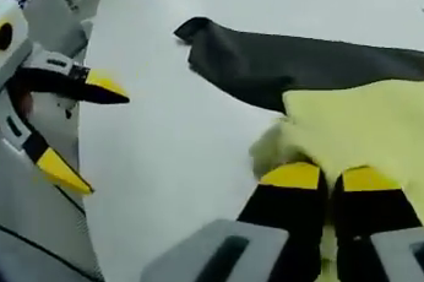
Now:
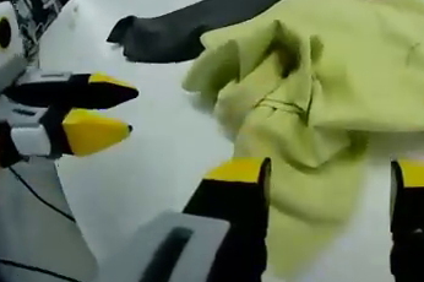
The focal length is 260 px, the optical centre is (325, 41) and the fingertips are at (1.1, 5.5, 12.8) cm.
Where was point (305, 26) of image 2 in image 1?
[399, 127]
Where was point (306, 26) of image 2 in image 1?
[401, 127]
